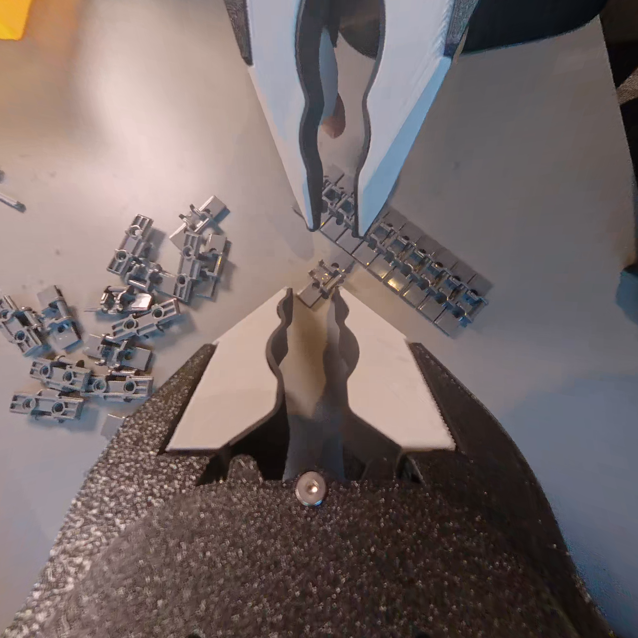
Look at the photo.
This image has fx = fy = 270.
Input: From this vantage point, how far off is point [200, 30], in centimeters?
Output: 18.7
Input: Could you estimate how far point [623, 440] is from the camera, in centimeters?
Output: 13.8
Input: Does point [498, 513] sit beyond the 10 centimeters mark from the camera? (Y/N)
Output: N
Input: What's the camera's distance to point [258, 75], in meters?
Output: 0.101
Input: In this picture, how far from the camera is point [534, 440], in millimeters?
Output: 140
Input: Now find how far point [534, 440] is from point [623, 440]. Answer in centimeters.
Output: 4.5
